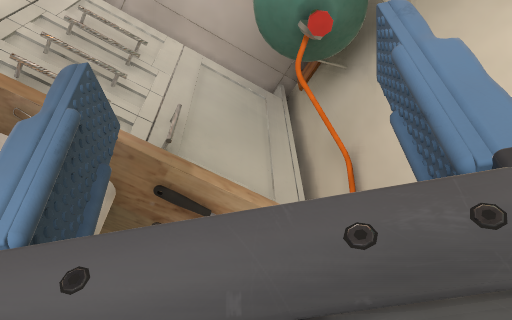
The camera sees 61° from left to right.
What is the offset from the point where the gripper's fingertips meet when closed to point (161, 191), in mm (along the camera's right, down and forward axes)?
(-177, 92, 692)

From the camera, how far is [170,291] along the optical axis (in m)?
0.06

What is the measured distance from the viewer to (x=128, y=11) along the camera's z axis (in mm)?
1555

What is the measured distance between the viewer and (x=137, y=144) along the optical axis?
819 millimetres

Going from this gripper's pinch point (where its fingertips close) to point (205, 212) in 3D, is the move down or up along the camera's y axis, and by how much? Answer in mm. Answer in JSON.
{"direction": "down", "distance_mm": 136}

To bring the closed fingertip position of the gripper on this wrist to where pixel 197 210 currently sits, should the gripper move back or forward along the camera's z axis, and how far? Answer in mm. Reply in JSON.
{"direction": "forward", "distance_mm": 716}

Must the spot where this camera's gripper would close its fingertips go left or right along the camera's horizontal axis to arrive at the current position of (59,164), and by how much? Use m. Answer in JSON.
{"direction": "left", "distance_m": 0.044}

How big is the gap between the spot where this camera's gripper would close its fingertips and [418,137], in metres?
0.07

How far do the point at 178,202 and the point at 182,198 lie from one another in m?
0.01

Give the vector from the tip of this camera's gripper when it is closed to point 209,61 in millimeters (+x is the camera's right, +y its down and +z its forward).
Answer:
(-152, -304, 1330)

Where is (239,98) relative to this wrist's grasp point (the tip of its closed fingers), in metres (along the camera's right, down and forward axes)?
(-0.046, -0.166, 1.242)

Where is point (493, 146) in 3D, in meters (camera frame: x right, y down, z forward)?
(0.045, -0.003, 0.082)

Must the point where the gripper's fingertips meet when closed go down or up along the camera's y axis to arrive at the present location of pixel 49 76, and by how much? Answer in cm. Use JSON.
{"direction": "up", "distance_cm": 13.1}

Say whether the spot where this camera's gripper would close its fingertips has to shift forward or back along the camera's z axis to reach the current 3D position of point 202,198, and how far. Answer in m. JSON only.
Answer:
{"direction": "forward", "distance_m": 0.720}

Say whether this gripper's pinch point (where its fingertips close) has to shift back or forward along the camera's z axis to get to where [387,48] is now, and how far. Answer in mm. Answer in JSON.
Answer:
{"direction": "back", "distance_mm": 19}

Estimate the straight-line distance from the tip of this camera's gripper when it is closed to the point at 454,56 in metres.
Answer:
0.07

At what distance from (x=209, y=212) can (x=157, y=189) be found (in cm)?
11.3

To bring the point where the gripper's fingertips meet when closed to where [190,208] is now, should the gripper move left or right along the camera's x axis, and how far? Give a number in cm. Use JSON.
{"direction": "left", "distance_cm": 12.3}

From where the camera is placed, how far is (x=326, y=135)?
1.25 meters
